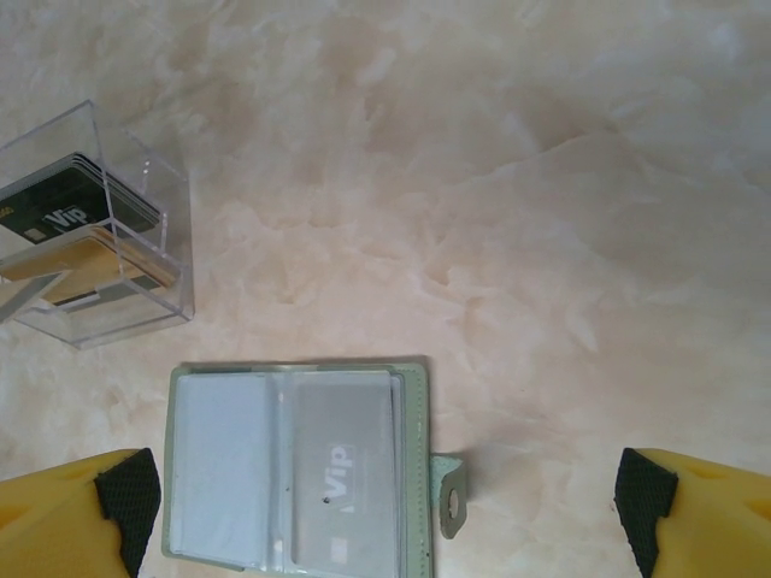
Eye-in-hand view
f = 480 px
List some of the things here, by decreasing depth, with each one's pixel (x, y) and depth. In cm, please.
gold card: [93, 261]; 26.5 cm
black VIP card: [68, 194]; 25.8 cm
clear acrylic box: [95, 237]; 25.2 cm
green card holder: [430, 482]; 20.9 cm

